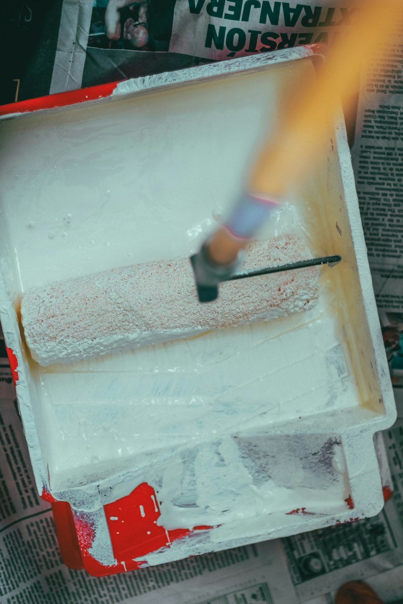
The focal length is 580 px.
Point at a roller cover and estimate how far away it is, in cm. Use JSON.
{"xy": [159, 304], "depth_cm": 43.4}
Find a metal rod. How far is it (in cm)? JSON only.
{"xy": [287, 266], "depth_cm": 41.0}
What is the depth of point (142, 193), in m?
0.46
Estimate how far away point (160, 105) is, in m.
0.44
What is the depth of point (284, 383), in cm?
45.7
